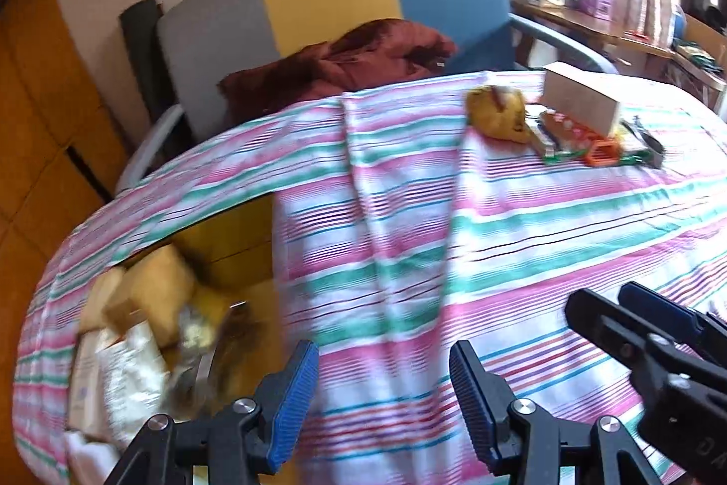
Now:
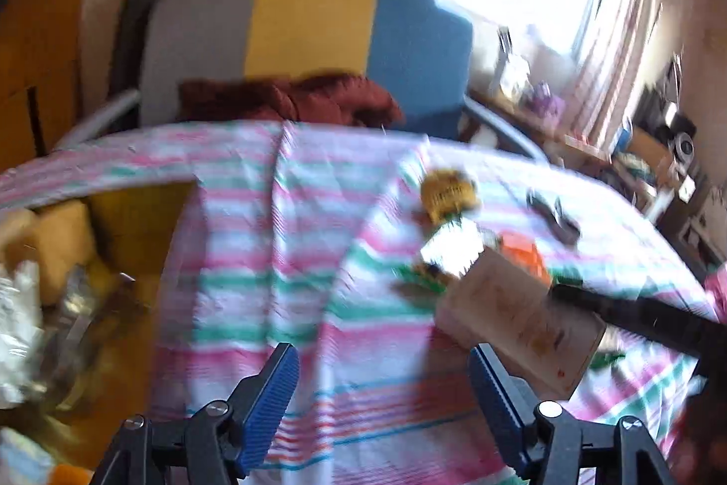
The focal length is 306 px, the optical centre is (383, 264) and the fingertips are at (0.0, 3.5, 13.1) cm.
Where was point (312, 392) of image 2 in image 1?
[439, 371]
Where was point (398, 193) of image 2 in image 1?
[481, 144]
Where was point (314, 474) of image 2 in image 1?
[443, 450]
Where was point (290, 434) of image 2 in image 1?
[421, 414]
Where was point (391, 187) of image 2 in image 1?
[473, 139]
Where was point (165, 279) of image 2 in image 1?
[275, 294]
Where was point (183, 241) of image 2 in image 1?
[281, 250]
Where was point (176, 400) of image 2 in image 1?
[310, 406]
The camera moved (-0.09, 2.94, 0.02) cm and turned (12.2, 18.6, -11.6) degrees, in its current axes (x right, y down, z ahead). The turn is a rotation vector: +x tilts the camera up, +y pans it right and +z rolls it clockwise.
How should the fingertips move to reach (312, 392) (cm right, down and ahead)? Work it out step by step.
In image 1: (439, 371)
Lens distortion: small
Corrected for the turn = (439, 371) rotated by (-12.2, -18.6, 11.6) degrees = (307, 452)
Shift in y = 452 - 392 = 60 px
Pixels from centre = 452 - 264 = 188 px
Depth = (focal length × move down - pixels from centre × move ahead) / shift = (306 × 2.94 - 188 × 0.02) / 60 = (899.64 - 3.76) / 60 = 895.88 / 60 = 14.9 cm
Right of the camera ≈ -3.8 cm
Down from the camera ≈ 6.7 cm
Offset = (right, down, depth) - fingertips = (-3.8, 6.7, 14.9) - (0.0, 3.5, 13.1) = (-3.8, 3.2, 1.8) cm
Between the fingers? no
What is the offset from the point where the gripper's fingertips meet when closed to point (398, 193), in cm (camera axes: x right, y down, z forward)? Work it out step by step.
In image 1: (481, 144)
Lens distortion: too large to triangulate
Depth ≈ 30.6 cm
Right of the camera ≈ 1.5 cm
Down from the camera ≈ -7.3 cm
Offset = (right, down, depth) - fingertips = (1.5, -7.3, 30.6) - (0.0, 3.5, 13.1) = (1.5, -10.8, 17.5) cm
Between the fingers? no
